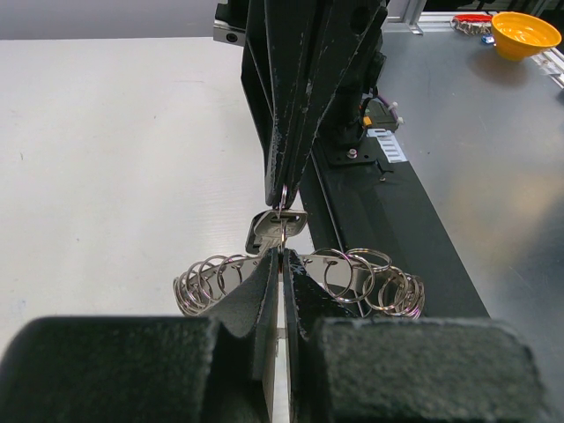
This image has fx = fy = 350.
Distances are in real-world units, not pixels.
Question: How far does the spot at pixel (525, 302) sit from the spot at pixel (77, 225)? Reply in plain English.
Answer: Around 50.9 cm, point to point.

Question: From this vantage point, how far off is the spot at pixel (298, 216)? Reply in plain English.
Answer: The spot at pixel (298, 216) sits about 16.8 cm away.

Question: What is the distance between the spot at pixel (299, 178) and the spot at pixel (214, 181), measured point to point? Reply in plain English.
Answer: 30.2 cm

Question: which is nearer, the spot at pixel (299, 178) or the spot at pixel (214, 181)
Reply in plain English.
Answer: The nearer one is the spot at pixel (299, 178).

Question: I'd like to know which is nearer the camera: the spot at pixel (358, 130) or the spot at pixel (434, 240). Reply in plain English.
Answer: The spot at pixel (434, 240), it seems.

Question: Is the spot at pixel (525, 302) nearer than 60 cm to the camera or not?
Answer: Yes

